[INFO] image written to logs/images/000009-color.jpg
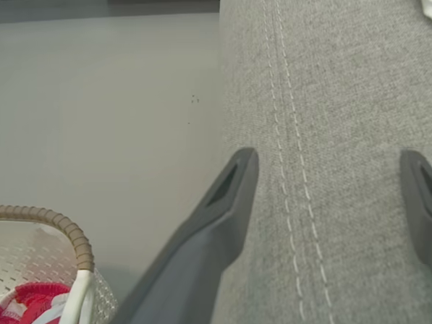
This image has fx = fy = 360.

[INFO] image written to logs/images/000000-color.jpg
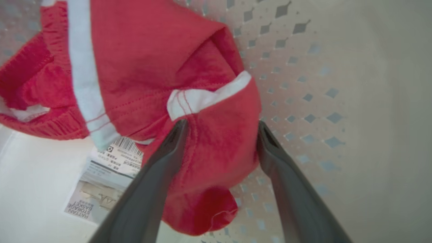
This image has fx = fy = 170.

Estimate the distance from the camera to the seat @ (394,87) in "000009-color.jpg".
It's roughly 11.2 centimetres from the lens.
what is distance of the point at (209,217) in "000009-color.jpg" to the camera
It's about 8.5 centimetres away.
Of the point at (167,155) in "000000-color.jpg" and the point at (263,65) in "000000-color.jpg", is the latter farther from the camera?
yes
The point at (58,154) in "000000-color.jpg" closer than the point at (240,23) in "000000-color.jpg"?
no
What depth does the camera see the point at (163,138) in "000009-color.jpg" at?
It's roughly 56.6 centimetres from the lens.
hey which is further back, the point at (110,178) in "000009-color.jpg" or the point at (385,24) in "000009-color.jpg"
The point at (110,178) in "000009-color.jpg" lies farther out.
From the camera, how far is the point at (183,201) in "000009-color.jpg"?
Its depth is about 49.7 centimetres.
